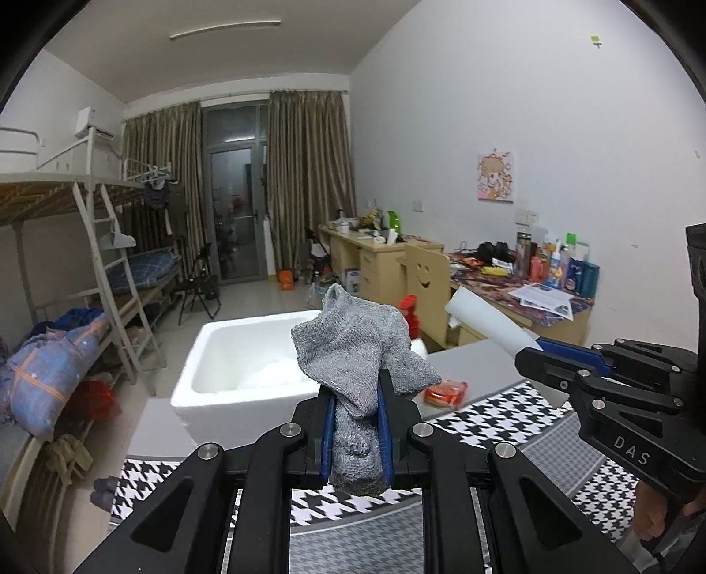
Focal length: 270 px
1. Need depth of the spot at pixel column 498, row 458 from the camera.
2.4 inches
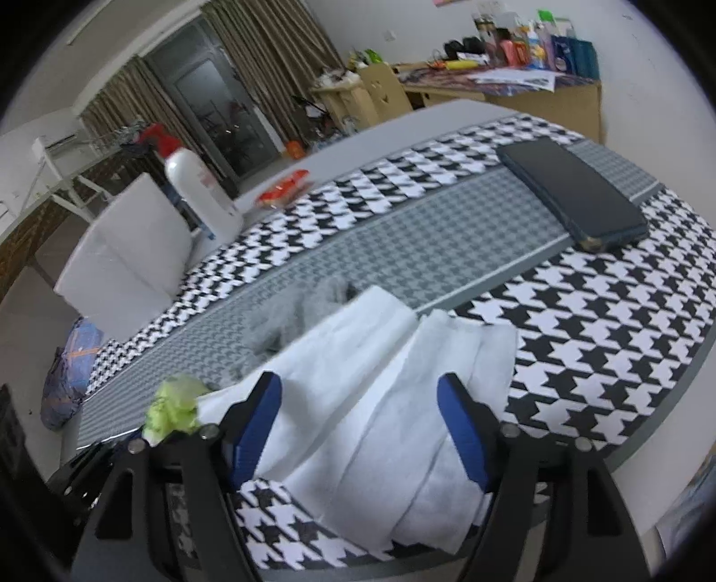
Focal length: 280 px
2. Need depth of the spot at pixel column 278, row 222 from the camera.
12.1 inches
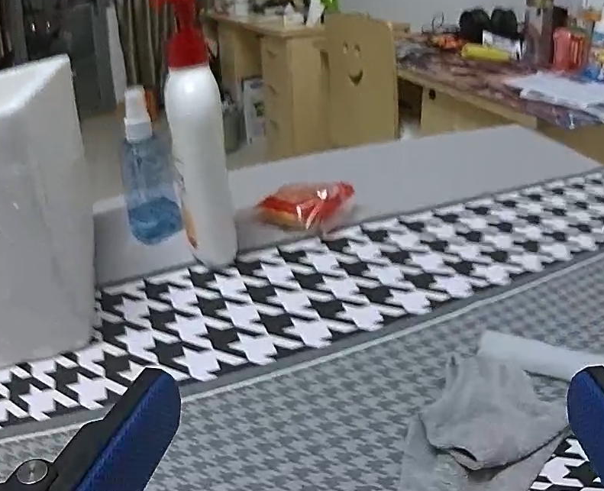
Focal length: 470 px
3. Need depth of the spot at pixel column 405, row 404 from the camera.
9.4 inches
